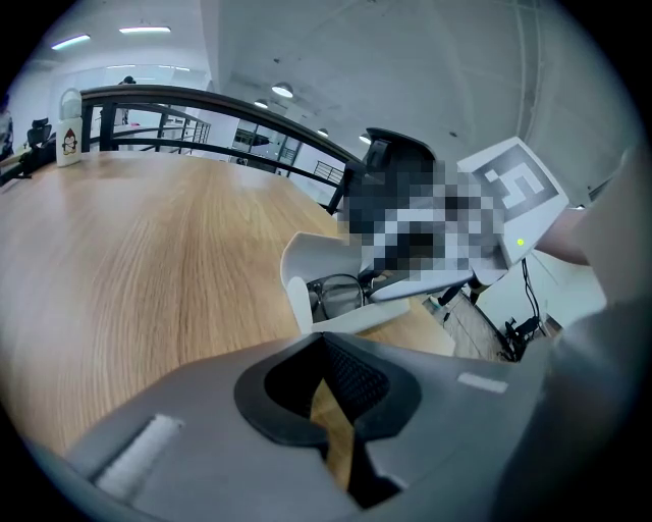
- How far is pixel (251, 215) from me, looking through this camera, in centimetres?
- approx. 24.1 centimetres
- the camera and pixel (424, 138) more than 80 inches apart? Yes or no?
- yes
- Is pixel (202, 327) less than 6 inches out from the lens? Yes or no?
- yes
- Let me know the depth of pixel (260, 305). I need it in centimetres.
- approx. 12.5 centimetres
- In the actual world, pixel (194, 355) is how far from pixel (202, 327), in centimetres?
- approx. 2.1 centimetres
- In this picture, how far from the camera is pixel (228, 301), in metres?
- approx. 0.113 metres
